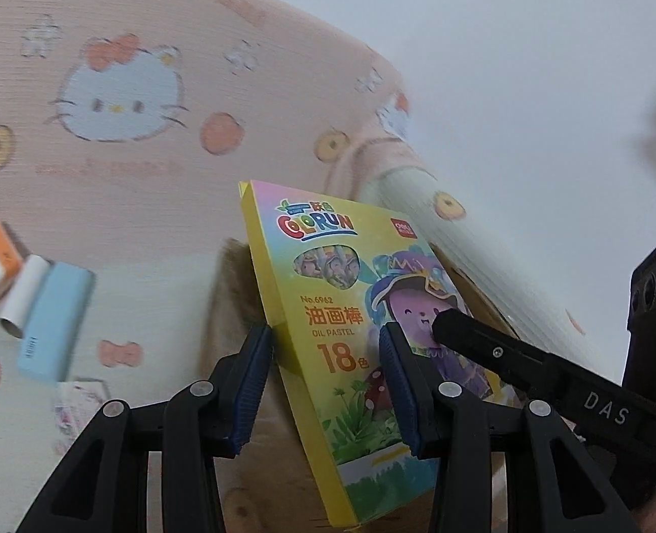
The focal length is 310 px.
Identify the one closer to the camera: the pink cartoon-cat bedsheet @ (135, 197) or the oil pastel box @ (332, 319). Tell me briefly.
Going with the oil pastel box.
Identify the one closer to the camera: the surface at (499, 179) or the surface at (115, 227). Tell me briefly.
Going with the surface at (115, 227).
Identify the one closer to the camera: the surface at (184, 344) or the surface at (502, 369). Tell me briefly.
Going with the surface at (502, 369).
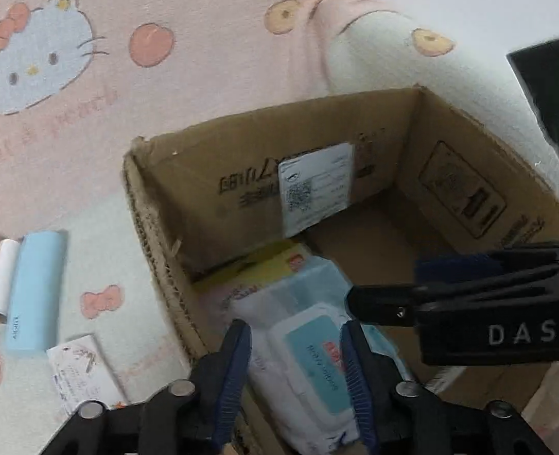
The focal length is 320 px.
Identify the one closer to the camera: the light-blue case @ (34, 291) or the surface at (172, 49). Tell me briefly.
Going with the light-blue case @ (34, 291).
Identify the one closer to the camera: the surface at (491, 293) or the surface at (191, 243). Tell me briefly.
Going with the surface at (491, 293).
Identify the one closer to the camera: the surface at (234, 363) or the surface at (393, 242). Tell me briefly.
Going with the surface at (234, 363).
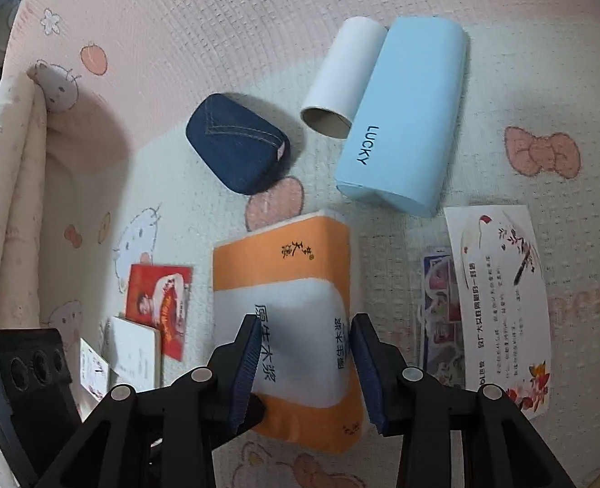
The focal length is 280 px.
Identify the one closer to the camera: the white cardboard tube @ (342, 78) or the surface at (438, 118). Tell me briefly.
Going with the surface at (438, 118).
Identify the one closer to the camera: the smaller picture card @ (437, 309) or the dark denim case @ (236, 148). Tell me briefly.
Going with the smaller picture card.
Identify the one closer to the camera: the surface at (104, 361) or the surface at (516, 382). Tell me briefly.
Going with the surface at (516, 382).
